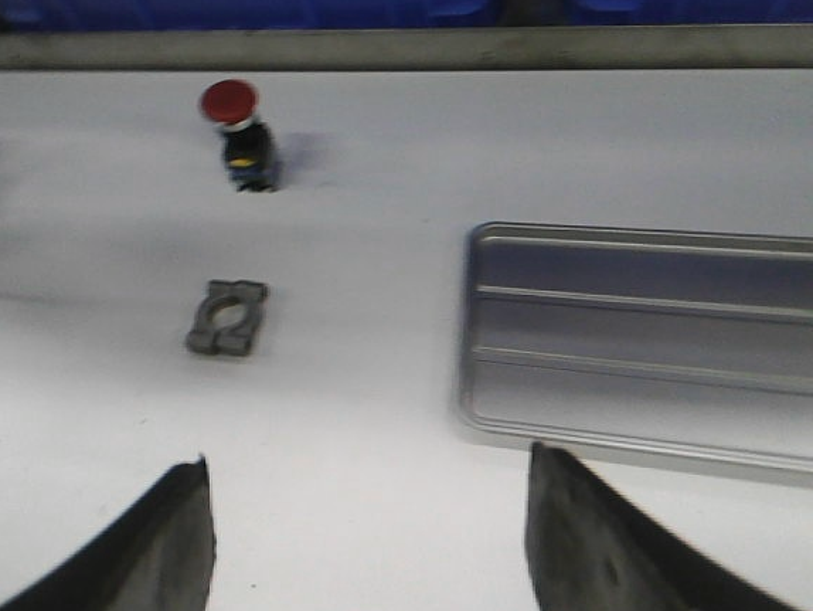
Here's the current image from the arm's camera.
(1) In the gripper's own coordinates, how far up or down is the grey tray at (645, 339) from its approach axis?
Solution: 8.5 cm down.
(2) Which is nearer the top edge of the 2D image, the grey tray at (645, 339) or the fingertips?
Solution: The grey tray at (645, 339).
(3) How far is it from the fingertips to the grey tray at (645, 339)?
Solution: ~33.4 cm.
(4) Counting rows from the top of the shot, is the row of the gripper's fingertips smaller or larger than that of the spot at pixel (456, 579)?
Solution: Smaller.
